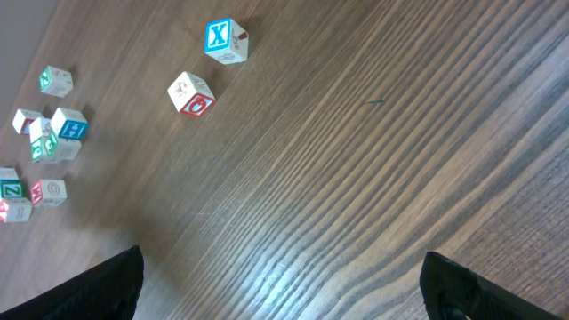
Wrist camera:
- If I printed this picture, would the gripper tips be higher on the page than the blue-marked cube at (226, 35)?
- No.
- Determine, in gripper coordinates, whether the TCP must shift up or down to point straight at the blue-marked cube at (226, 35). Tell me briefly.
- The gripper should go up.
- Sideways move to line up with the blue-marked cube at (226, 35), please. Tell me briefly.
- 5.2 cm left, roughly.
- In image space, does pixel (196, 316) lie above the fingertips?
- No.
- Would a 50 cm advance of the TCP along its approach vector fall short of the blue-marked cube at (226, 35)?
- No.
